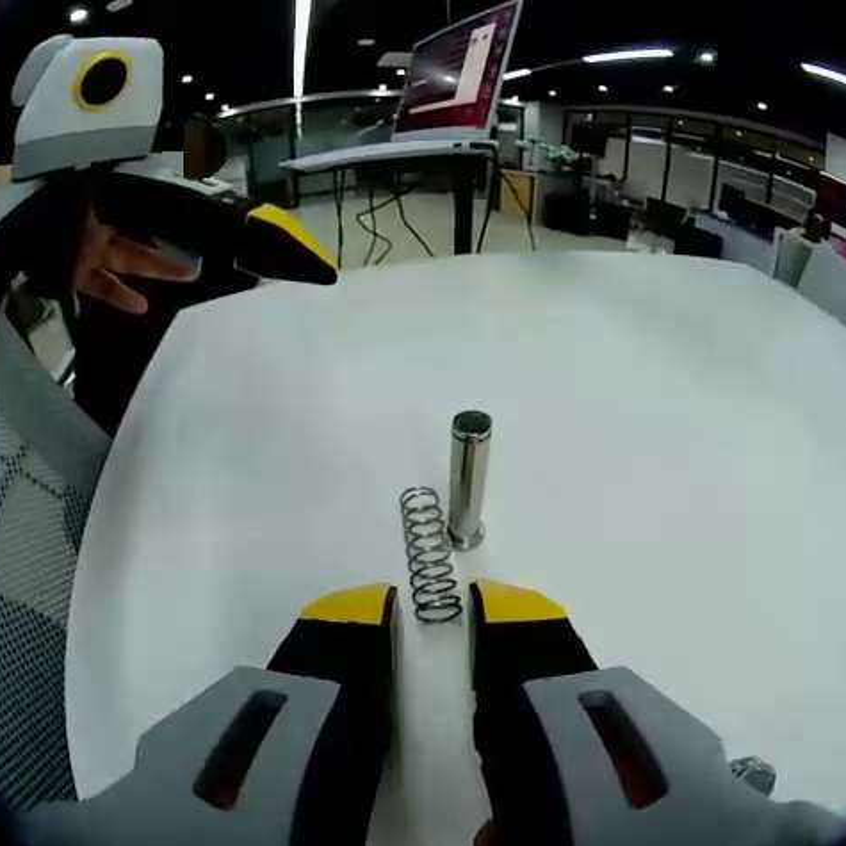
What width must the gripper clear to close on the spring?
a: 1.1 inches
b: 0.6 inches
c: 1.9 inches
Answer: b
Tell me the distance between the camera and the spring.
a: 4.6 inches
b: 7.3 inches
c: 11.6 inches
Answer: a
